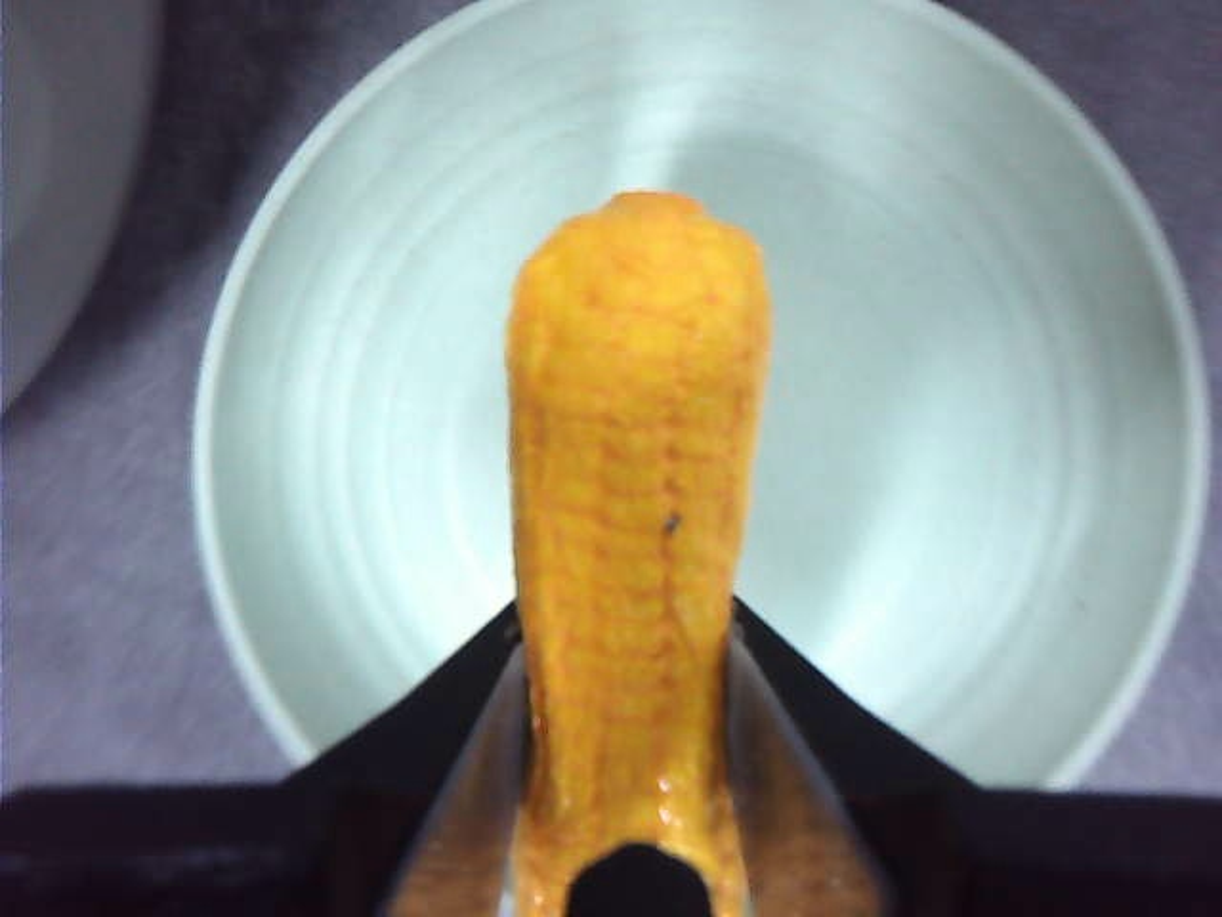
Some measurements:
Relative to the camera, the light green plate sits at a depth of 19.7 centimetres.
